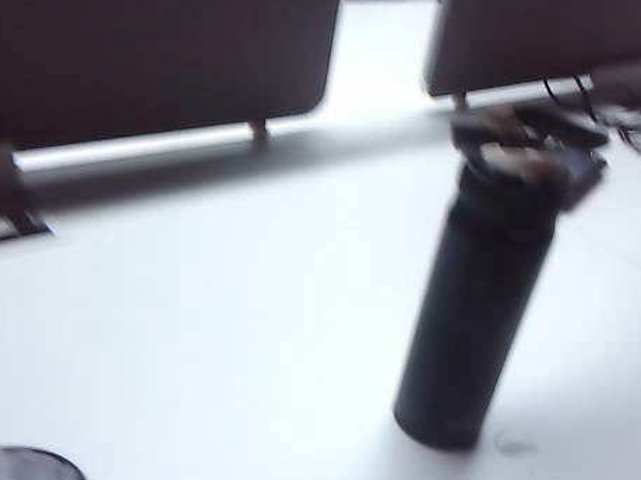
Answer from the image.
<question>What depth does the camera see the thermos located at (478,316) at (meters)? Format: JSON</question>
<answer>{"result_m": 0.379}</answer>
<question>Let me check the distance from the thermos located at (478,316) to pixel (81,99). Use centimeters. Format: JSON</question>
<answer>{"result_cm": 49.3}</answer>
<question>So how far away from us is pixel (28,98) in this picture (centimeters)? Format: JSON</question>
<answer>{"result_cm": 64.3}</answer>
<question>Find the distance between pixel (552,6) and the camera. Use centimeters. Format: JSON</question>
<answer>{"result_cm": 104.5}</answer>
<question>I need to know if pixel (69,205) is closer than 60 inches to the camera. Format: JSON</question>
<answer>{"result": true}</answer>
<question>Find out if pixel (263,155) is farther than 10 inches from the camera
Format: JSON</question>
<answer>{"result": true}</answer>
